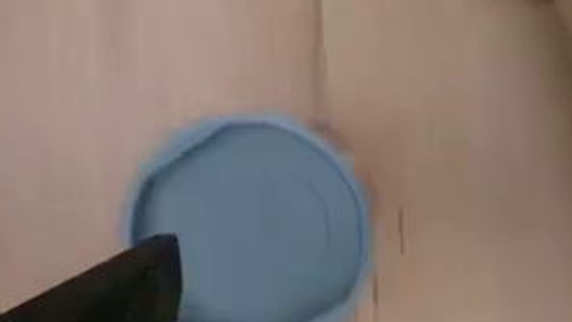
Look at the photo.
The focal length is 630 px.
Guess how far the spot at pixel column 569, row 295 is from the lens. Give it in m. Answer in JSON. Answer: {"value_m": 0.201}
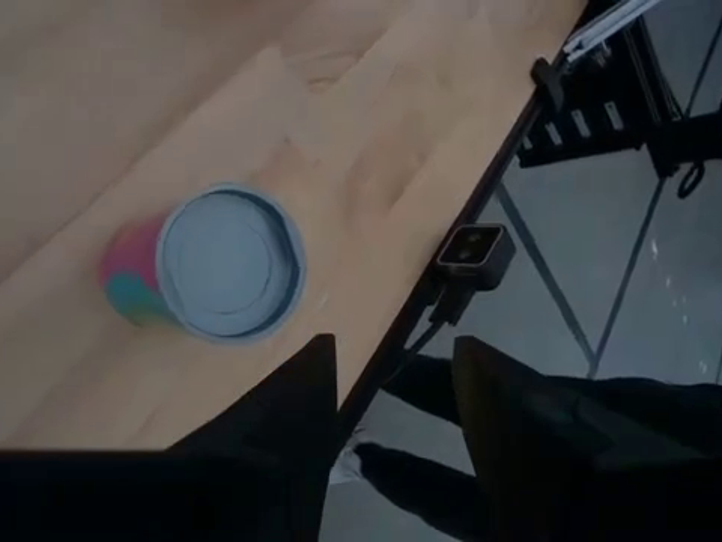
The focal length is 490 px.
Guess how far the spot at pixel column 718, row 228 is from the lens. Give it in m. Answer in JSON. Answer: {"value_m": 3.778}
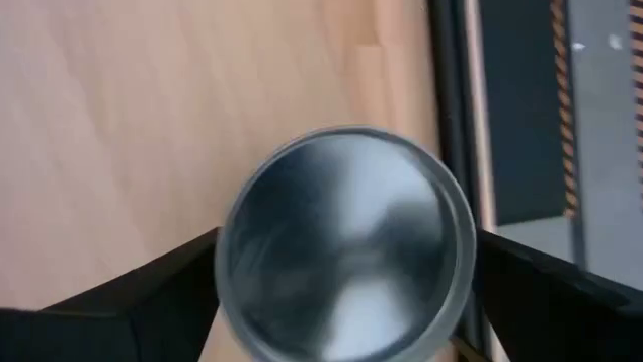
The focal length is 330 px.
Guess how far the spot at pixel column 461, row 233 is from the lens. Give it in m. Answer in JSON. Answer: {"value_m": 0.092}
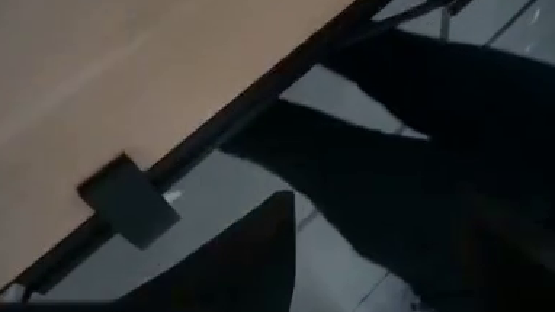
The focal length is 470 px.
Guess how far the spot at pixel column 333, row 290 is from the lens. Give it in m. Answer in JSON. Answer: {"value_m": 2.564}
